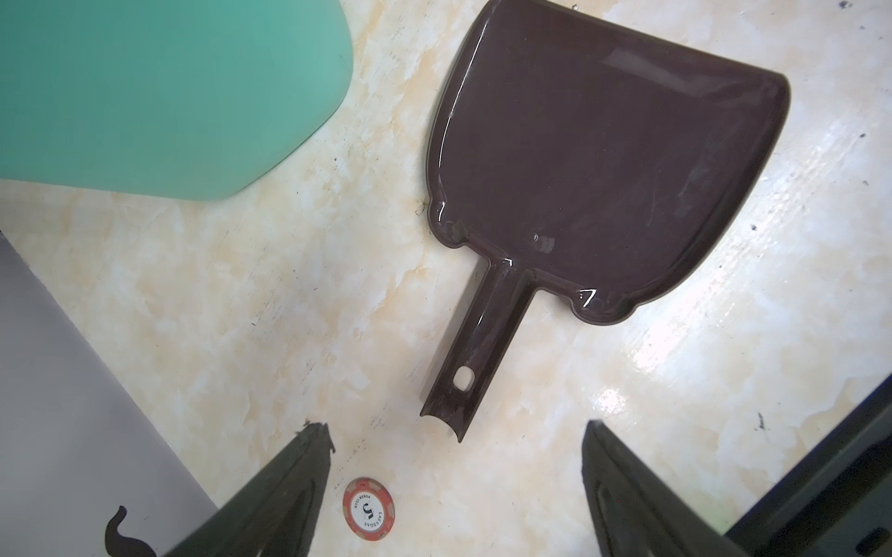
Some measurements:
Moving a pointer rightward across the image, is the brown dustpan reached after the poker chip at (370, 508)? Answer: yes
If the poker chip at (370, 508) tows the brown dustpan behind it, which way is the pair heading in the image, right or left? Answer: left
